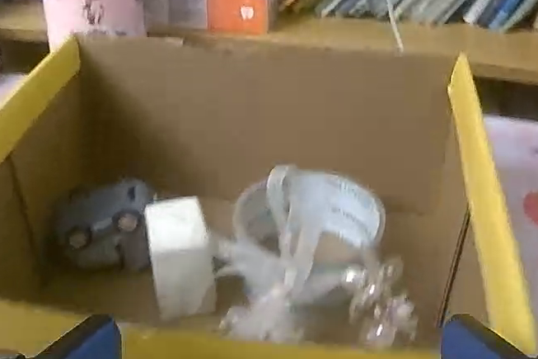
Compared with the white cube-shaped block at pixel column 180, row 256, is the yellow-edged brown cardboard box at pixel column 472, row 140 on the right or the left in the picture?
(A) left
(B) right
B
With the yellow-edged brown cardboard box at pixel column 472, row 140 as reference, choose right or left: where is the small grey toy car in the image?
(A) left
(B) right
A
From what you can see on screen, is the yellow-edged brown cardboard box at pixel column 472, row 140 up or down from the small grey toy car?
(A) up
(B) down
A
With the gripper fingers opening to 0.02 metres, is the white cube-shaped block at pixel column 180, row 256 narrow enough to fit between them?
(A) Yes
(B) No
B
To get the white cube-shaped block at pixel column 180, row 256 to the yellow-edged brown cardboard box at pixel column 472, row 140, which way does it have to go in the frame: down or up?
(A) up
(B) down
A
